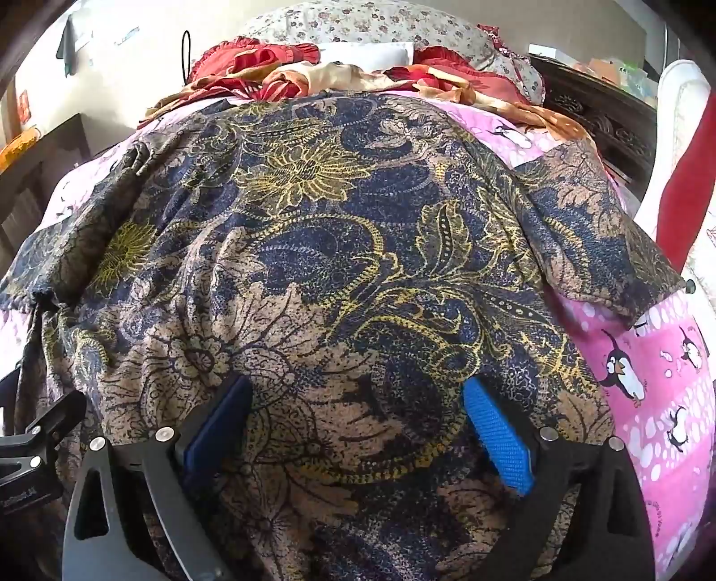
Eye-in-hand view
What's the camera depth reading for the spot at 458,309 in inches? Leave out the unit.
5.0

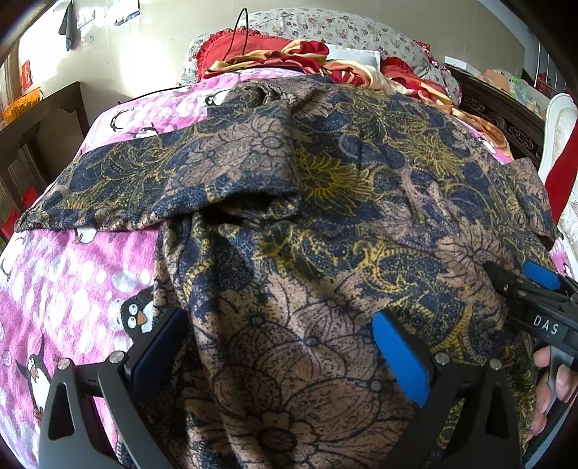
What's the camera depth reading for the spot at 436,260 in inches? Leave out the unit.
4.3

